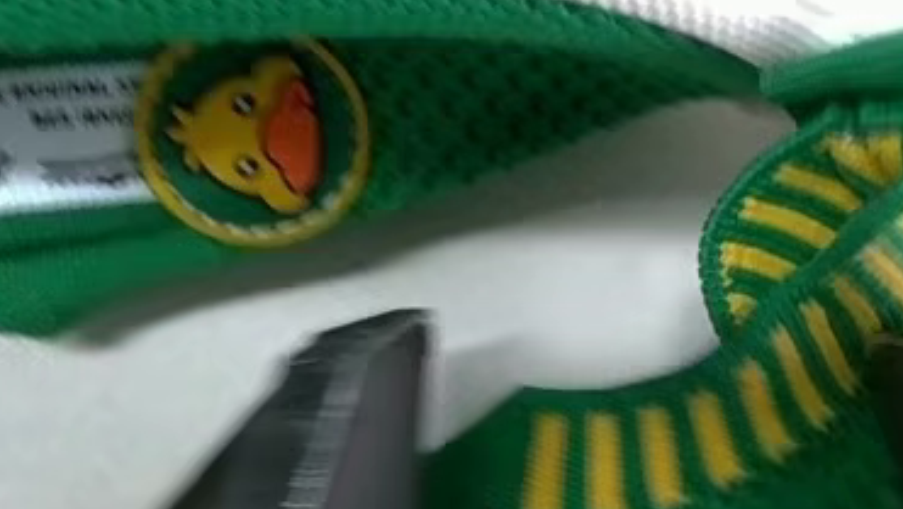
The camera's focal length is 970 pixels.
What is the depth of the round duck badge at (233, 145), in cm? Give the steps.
Actual span ≈ 2.7 cm
Opposite edges: (137, 149), (368, 140)
Span in the image = √((368 - 137)² + (149 - 140)²) = 231 px
Depth = focal length × actual span / span in the image = 970 × 2.7 / 231 = 11.3 cm
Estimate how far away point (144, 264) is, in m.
0.115
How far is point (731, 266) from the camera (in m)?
0.119
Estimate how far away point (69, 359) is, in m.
0.118
